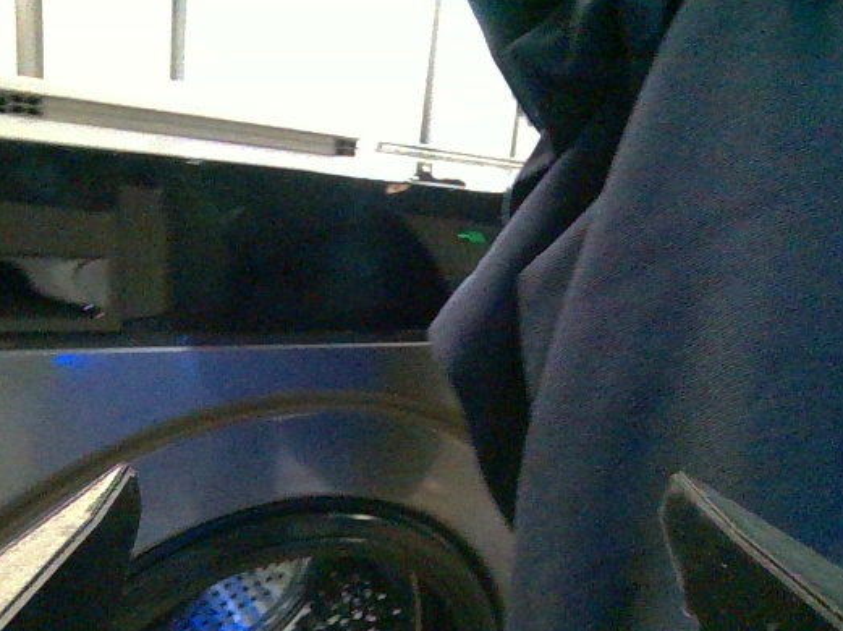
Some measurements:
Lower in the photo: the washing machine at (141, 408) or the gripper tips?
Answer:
In the photo, the gripper tips appear lower than the washing machine at (141, 408).
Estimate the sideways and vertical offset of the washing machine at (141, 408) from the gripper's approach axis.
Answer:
Move 9.7 cm left and 9.5 cm down.
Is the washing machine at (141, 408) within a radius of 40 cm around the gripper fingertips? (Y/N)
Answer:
Y
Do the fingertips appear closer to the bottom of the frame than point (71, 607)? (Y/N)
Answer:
N.
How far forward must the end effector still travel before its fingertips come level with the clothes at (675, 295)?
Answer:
7.6 cm ahead.
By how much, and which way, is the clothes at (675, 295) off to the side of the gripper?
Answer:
That's 8.0 cm right.
